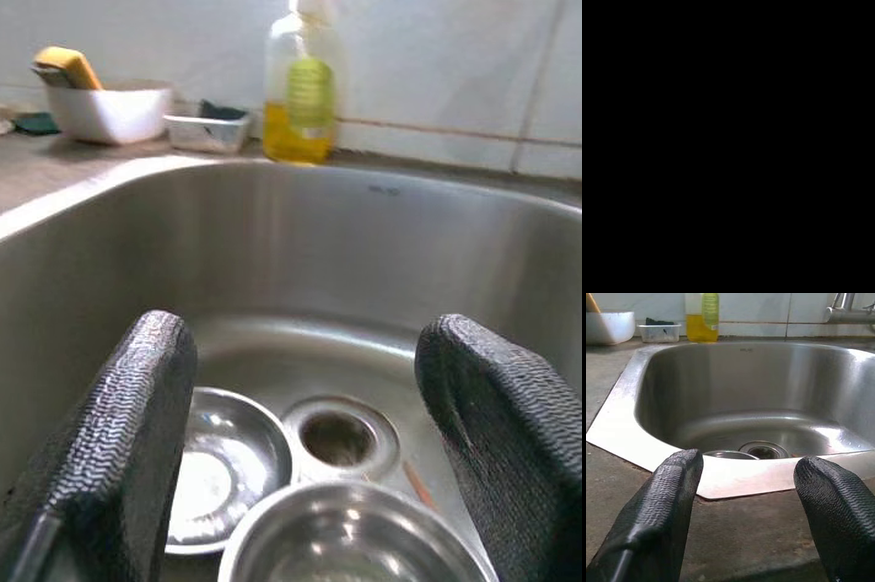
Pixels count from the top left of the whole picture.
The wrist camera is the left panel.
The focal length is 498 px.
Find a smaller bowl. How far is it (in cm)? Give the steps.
Pixel: (357, 540)
Opposite edges: (233, 534), (457, 534)
Span in the image = 457 - 233 = 224 px
True span ≈ 13.9 cm
Depth = focal length × true span / span in the image = 498 × 13.9 / 224 = 30.9 cm
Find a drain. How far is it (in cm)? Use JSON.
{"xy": [335, 436], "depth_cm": 43.9}
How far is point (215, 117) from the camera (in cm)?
51.0
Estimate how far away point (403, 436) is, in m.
0.439
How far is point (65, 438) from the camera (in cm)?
6.1
